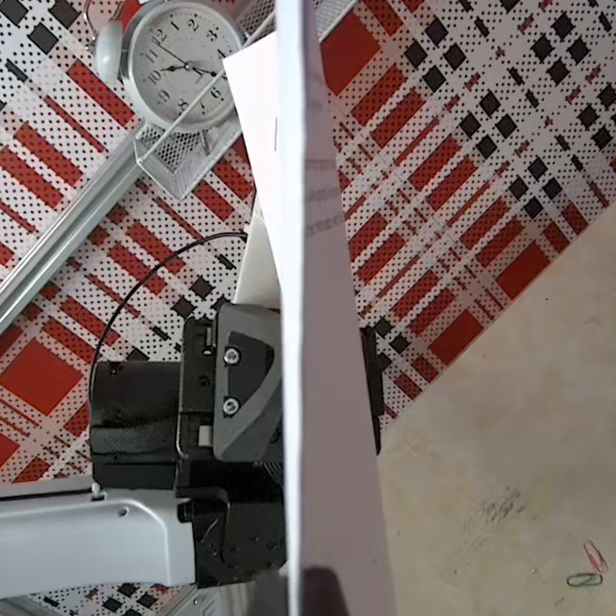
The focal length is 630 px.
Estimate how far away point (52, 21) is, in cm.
60.0
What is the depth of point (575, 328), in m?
0.652
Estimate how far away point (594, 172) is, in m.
0.776
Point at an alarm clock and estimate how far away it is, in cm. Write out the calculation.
Position in the image: (161, 55)
Endpoints: (130, 103), (220, 7)
Size in pixels = √((220 − 130)² + (103 − 7)²) = 132 px
Real size ≈ 10.9 cm
Distance from the camera = focal length × real size / size in pixels = 630 × 10.9 / 132 = 52.0 cm
